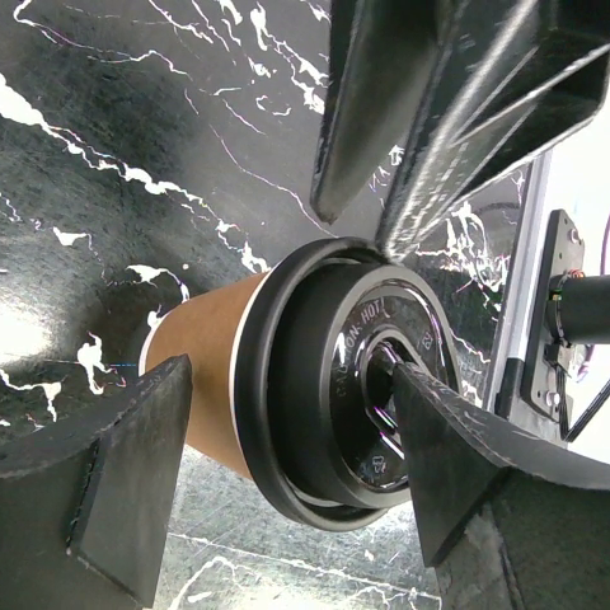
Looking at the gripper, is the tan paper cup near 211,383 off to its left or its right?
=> left
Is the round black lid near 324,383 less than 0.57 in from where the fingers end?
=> nope
